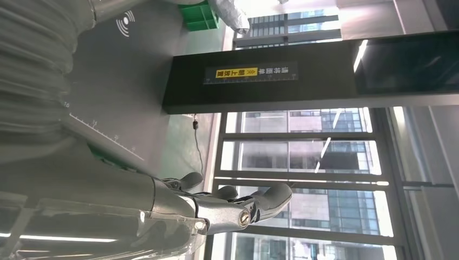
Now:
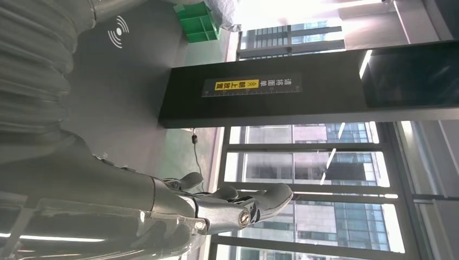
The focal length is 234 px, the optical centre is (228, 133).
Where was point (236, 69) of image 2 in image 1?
[235, 58]
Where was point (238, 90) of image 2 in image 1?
[238, 78]
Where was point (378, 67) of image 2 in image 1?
[372, 56]
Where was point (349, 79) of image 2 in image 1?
[343, 68]
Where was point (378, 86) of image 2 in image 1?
[368, 75]
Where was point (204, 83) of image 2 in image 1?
[205, 71]
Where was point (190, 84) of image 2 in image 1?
[191, 72]
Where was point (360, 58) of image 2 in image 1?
[355, 48]
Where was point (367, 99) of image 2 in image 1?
[358, 86]
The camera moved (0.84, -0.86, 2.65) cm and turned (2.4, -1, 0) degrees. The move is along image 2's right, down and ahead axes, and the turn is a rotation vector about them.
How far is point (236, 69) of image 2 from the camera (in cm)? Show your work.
Match in image 1: (235, 58)
Lens distortion: small
Corrected for the turn = (235, 58) rotated by (-2.4, 1, 0) degrees = (239, 69)
Shift in x = 239 - 236 = 3 px, too small to triangulate
Depth by eye ≈ 42.9 cm
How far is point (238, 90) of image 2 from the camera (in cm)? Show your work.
Match in image 1: (238, 78)
Lens distortion: small
Corrected for the turn = (238, 78) rotated by (-2.4, 1, 0) degrees = (242, 88)
Shift in x = 242 - 238 = 4 px, too small to triangulate
Depth by eye ≈ 40.8 cm
